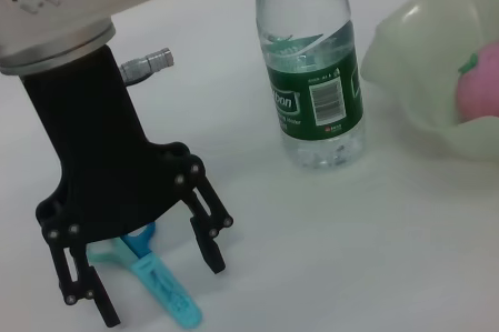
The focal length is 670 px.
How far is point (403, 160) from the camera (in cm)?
45.8
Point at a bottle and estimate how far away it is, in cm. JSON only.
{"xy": [310, 58], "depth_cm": 41.3}
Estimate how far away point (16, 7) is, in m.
0.26
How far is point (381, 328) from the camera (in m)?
0.36
